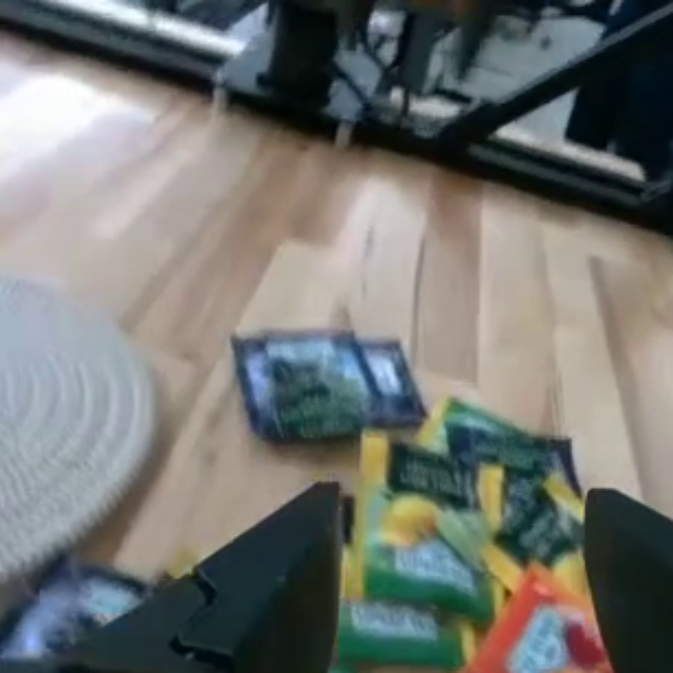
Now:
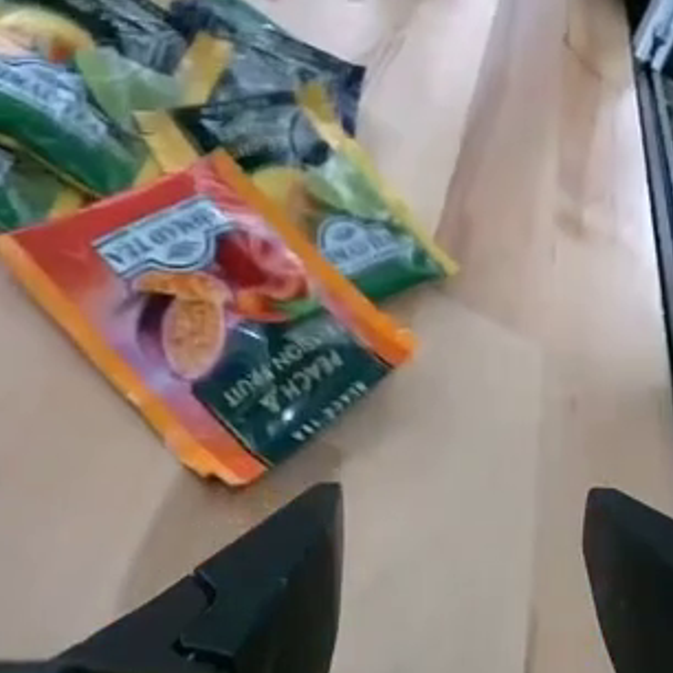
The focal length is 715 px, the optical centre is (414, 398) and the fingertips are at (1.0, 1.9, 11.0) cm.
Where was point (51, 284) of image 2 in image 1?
out of view
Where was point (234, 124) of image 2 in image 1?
[529, 530]
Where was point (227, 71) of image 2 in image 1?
[504, 489]
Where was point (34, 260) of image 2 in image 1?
out of view
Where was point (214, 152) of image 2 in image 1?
[530, 562]
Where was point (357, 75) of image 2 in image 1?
[568, 446]
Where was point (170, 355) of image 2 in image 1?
out of view
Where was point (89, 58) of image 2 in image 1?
[443, 523]
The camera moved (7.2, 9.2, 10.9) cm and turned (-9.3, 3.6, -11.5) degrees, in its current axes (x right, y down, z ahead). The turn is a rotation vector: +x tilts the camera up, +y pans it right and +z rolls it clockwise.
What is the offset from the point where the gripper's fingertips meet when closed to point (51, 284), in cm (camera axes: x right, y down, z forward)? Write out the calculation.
Match in image 1: out of view, so can't triangulate
Estimated depth ≈ 15.1 cm
Right of the camera = (x - centre x) × depth / focal length = (51 - 414) × 15.1 / 715 = -7.7 cm
Down from the camera = (y - centre y) × depth / focal length = (284 - 398) × 15.1 / 715 = -2.4 cm
From the fingertips = (right, down, depth) - fingertips = (-7.7, -2.4, 15.1) - (1.0, 1.9, 11.0) = (-8.7, -4.3, 4.1) cm
Would closing now pinch that exact spot? no
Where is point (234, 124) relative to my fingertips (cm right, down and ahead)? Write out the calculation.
Match in image 1: (529, 530)
Lens distortion: small
Without the rotation = (529, 530) rotated by (9.3, -3.6, 11.5) degrees = (465, 428)
Shift in y = 428 - 124 = 304 px
Pixels from centre = 428 - 398 = 30 px
Depth = (focal length × move down - pixels from centre × move ahead) / shift = (715 × 9.2 - 30 × 10.9) / 304 = (6578 - 327) / 304 = 6251 / 304 = 20.6 cm
Right of the camera = (x - centre x) × depth / focal length = (234 - 414) × 20.6 / 715 = -5.2 cm
Down from the camera = (y - centre y) × depth / focal length = (124 - 398) × 20.6 / 715 = -7.9 cm
From the fingertips = (right, down, depth) - fingertips = (-5.2, -7.9, 20.6) - (1.0, 1.9, 11.0) = (-6.2, -9.8, 9.6) cm
Would closing now pinch that exact spot? no
